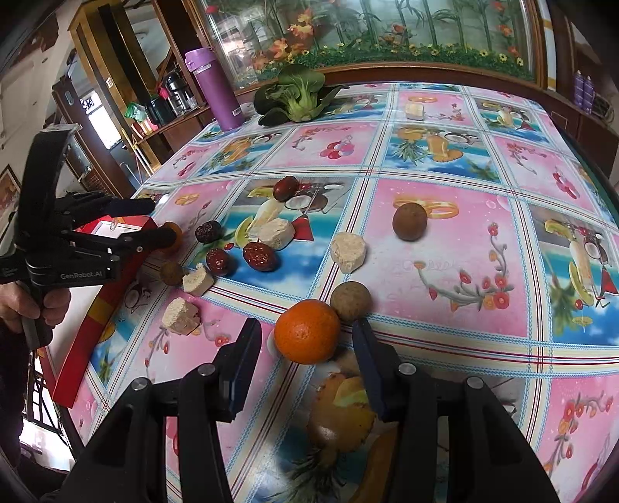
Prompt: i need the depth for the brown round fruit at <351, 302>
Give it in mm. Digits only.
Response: 120

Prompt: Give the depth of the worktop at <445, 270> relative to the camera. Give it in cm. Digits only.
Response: 13.2

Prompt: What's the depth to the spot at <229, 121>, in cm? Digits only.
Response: 44.5

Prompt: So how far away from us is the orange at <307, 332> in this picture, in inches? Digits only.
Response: 4.1

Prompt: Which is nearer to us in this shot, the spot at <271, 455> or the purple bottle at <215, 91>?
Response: spot at <271, 455>

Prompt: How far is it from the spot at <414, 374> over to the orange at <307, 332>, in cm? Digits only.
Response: 5.0

